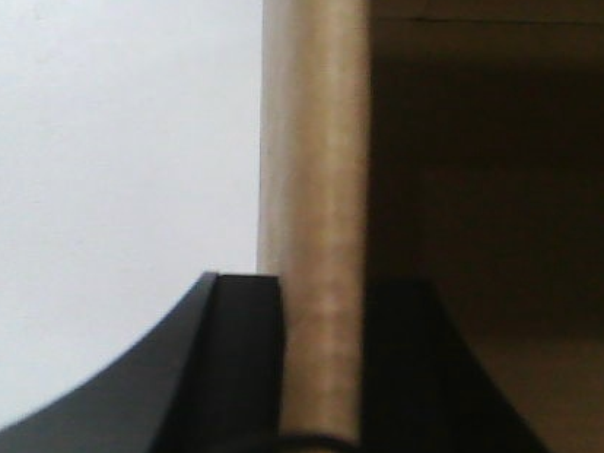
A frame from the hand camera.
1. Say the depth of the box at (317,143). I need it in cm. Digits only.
9.7
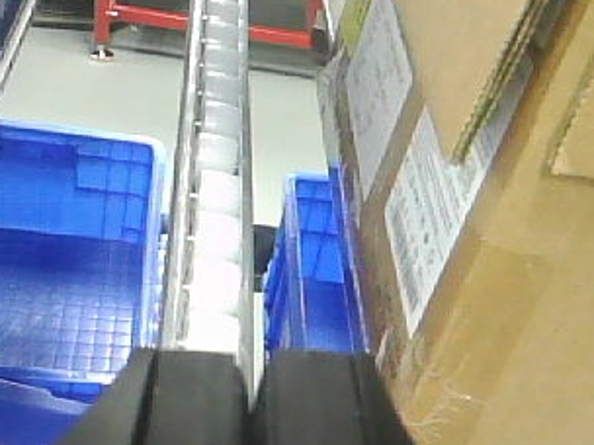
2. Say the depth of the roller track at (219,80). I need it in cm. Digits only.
55.6
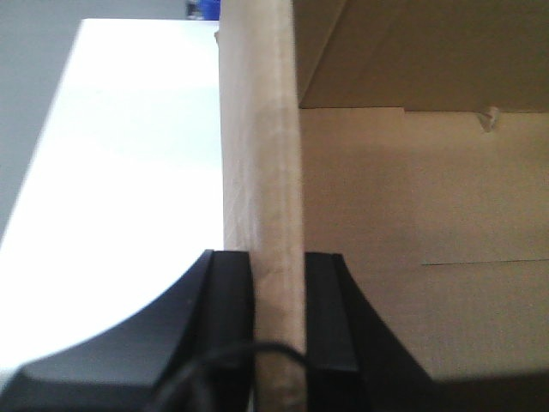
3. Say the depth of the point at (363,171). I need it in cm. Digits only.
35.5
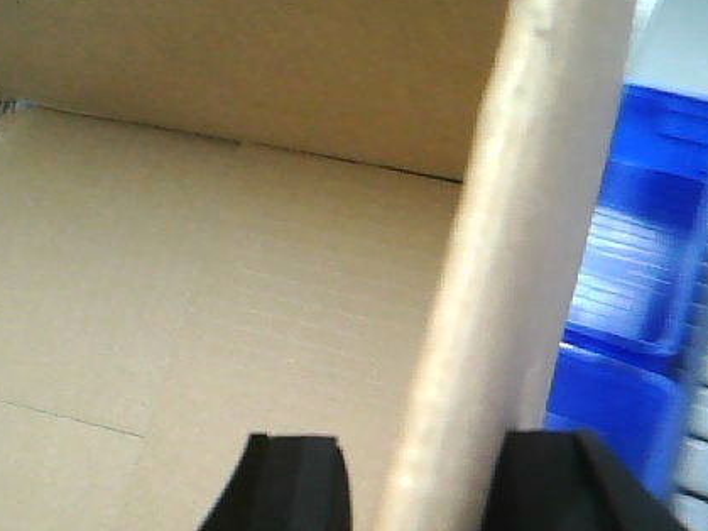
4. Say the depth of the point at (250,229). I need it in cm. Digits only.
32.7
